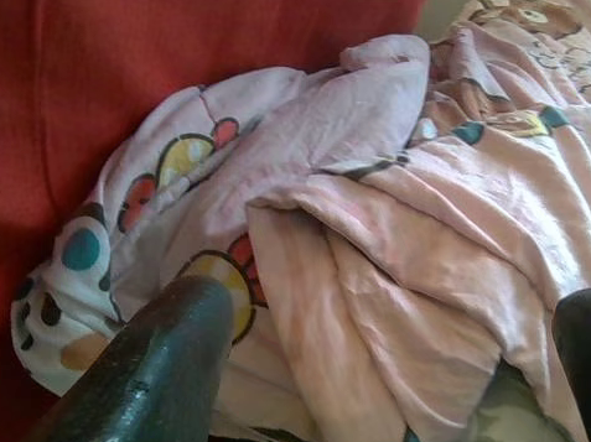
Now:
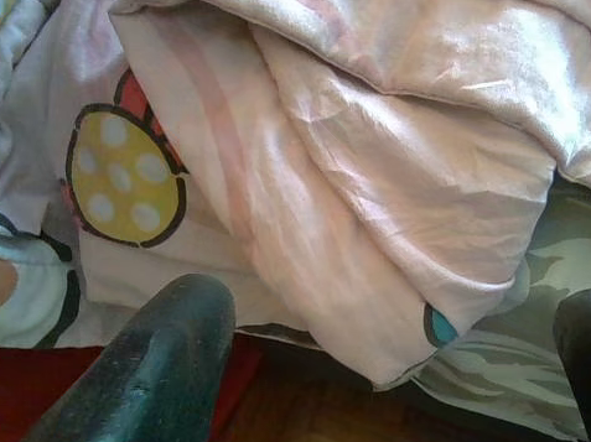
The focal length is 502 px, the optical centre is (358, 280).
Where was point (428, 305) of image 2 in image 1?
[407, 426]
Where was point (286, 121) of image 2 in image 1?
[339, 289]
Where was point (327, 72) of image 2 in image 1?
[371, 266]
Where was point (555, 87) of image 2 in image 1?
[505, 305]
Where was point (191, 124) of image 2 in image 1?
[277, 277]
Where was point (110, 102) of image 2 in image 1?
[224, 251]
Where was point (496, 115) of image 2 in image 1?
[468, 313]
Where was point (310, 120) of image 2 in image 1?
[355, 292]
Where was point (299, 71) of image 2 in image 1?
[353, 262]
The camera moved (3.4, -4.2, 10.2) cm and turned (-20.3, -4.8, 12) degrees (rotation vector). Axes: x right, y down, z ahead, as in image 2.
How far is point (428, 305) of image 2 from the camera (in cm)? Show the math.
Same point in image 1: (407, 426)
Lens distortion: small
Without the rotation = (407, 426) rotated by (20.3, 4.8, -12) degrees = (458, 229)
Disparity in y = 229 - 305 = -76 px
Pixels from centre = 229 - 280 = -51 px
Depth = (focal length × move down - pixels from centre × move ahead) / disparity = (502 × (-4.2) - (-51) × 10.2) / (-76) = (-2108.4 - (-520.2)) / (-76) = -1588.2 / (-76) = 20.9 cm
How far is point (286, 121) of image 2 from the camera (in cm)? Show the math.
Same point in image 1: (339, 289)
Lens distortion: small
Without the rotation = (339, 289) rotated by (20.3, 4.8, -12) degrees = (364, 105)
Disparity in x = 364 - 286 = 78 px
Pixels from centre = 364 - 358 = 6 px
Depth = (focal length × move right - pixels from centre × move ahead) / disparity = (502 × 3.4 - 6 × 10.2) / 78 = (1706.8 - 61.2) / 78 = 1645.6 / 78 = 21.1 cm
